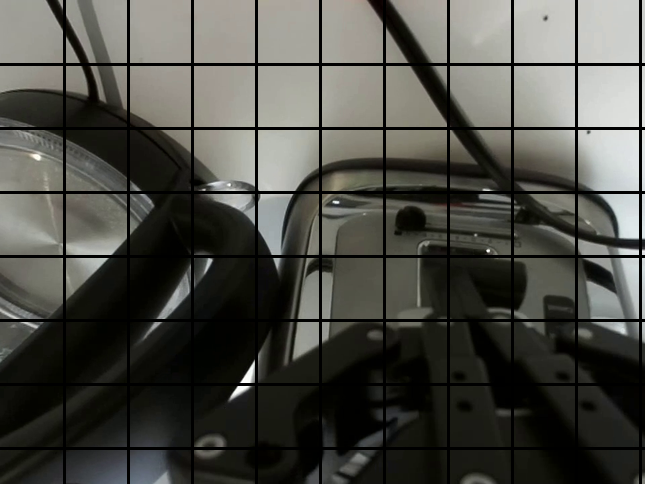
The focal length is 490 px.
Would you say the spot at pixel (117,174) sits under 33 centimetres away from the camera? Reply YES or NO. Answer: YES
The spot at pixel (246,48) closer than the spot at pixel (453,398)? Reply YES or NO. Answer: NO
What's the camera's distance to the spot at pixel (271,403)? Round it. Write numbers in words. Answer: Ten centimetres
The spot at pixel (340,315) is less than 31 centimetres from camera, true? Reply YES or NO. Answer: YES
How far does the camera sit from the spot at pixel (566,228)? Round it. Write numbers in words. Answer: Twenty-two centimetres
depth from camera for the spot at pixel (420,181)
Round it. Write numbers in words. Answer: Twenty-four centimetres
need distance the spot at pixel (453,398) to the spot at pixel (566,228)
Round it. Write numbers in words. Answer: Sixteen centimetres
